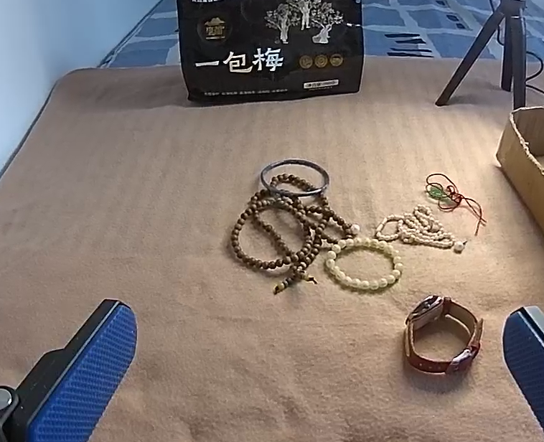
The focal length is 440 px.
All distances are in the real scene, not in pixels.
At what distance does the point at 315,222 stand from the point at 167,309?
0.156m

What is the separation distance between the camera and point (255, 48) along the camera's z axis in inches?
20.77

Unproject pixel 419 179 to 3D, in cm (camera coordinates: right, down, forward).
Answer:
(15.3, -4.3, 44.1)

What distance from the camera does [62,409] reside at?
0.077 m

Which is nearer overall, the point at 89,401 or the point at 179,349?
the point at 89,401

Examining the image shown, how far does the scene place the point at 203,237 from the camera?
40.5 cm

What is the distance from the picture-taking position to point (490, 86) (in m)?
0.576

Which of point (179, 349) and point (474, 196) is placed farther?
point (474, 196)

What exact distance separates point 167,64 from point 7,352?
0.497 m

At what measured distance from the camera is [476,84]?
581mm

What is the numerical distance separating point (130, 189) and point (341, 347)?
27.9cm

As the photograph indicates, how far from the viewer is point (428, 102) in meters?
0.548

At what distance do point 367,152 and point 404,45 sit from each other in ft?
1.160

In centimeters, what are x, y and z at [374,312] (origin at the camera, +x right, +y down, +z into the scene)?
(7.9, 7.2, 33.4)

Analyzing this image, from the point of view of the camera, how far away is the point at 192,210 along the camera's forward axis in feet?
1.411

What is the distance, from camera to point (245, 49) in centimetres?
52.8

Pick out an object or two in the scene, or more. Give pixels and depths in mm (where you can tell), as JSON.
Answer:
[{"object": "black snack bag", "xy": [270, 44], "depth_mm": 528}, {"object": "green charm", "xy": [447, 191], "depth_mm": 423}, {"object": "thin metal bangle", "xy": [296, 177]}, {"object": "brown-strapped watch", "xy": [443, 335], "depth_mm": 311}, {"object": "pale bead bracelet", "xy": [362, 265]}]

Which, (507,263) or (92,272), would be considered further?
(92,272)
